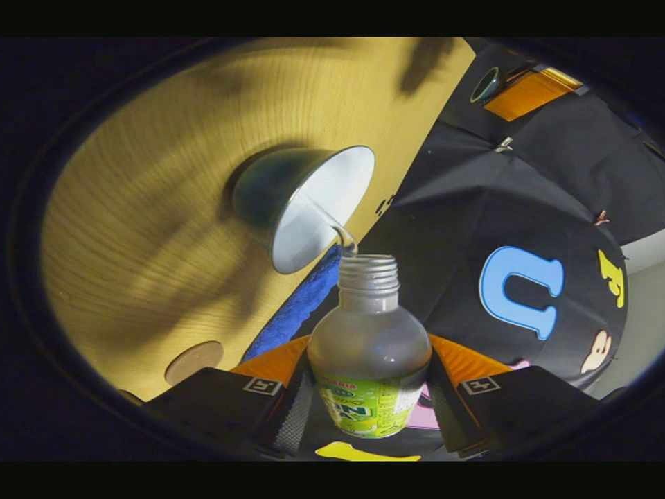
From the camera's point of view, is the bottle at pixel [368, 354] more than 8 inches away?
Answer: No.
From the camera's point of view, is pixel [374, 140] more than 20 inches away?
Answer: No.
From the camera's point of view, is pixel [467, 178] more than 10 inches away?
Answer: Yes.
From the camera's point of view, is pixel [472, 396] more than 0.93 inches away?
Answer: Yes.
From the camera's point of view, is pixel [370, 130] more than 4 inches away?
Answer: Yes.
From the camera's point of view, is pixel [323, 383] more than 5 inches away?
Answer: No.
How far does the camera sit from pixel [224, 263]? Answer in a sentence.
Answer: I'd say 5.5 inches.
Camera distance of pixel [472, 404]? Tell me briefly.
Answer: Depth: 1.9 inches.
